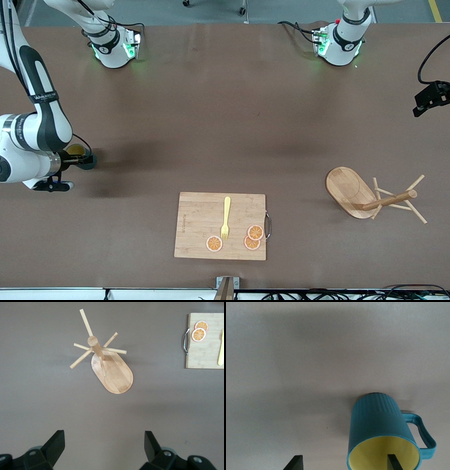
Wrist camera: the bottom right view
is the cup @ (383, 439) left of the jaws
Nope.
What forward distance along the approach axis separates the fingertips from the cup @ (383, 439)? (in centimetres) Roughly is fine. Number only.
8
